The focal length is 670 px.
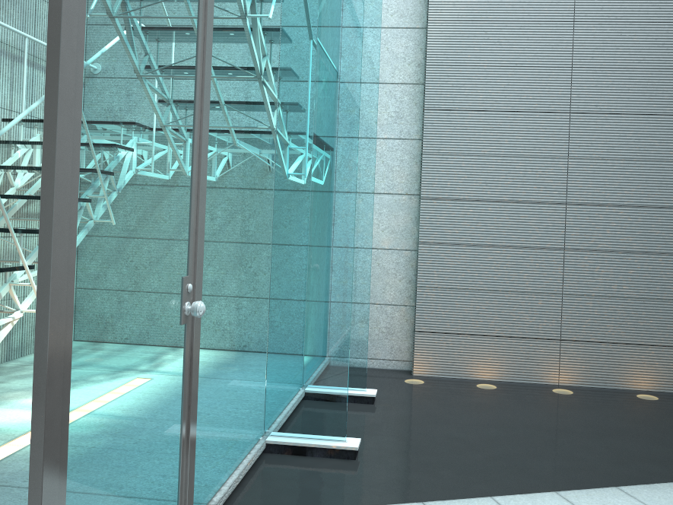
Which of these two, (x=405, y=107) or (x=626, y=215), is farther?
(x=405, y=107)

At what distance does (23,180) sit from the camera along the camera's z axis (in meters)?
4.14

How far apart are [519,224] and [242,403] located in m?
2.60

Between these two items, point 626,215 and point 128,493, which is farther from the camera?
point 626,215

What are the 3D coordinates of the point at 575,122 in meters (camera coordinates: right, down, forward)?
(1.63, -0.88, 4.51)

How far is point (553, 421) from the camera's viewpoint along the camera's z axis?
3.72 m

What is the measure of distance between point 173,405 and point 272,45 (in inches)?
64.8

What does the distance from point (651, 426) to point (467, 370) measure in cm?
129

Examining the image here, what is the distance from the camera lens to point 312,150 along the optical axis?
3.04 meters

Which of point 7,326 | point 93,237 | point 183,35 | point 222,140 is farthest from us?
point 7,326

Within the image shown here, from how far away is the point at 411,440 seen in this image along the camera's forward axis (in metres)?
3.31

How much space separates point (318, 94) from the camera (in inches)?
119

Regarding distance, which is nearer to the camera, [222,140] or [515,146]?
[222,140]

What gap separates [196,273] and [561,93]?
3.32 metres

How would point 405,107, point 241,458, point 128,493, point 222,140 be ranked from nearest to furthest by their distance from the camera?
point 128,493
point 222,140
point 241,458
point 405,107

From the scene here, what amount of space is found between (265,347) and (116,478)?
1444mm

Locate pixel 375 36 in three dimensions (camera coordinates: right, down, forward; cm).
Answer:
(23, -127, 392)

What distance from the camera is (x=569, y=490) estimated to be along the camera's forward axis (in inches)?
102

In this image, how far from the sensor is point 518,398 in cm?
421

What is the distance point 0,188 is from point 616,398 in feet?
13.5

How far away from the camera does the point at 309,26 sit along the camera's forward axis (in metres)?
3.03

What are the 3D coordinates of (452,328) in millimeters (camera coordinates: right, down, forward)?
(808, 529, 4678)

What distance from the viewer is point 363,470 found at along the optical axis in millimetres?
2895
